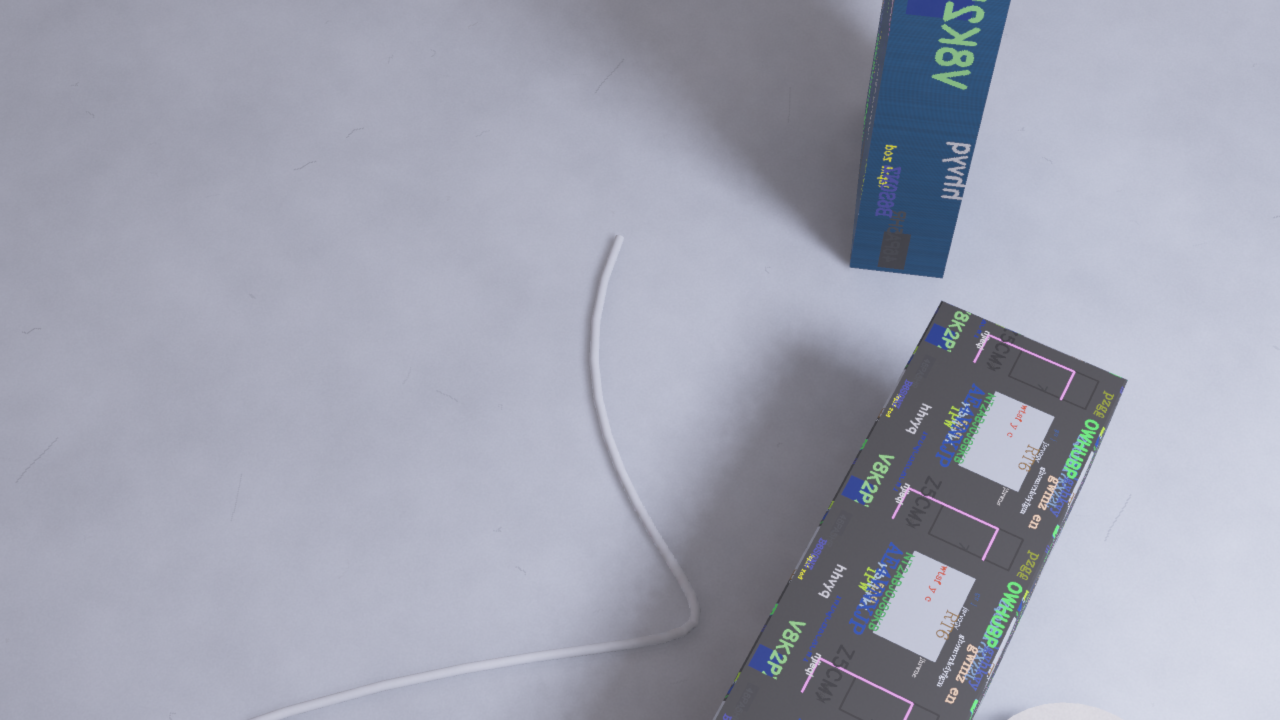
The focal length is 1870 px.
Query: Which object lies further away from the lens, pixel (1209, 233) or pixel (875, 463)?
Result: pixel (1209, 233)
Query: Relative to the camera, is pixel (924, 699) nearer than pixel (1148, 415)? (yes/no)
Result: yes
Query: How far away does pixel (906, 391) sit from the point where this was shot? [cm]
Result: 59.5 cm
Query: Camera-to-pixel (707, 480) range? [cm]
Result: 65.6 cm
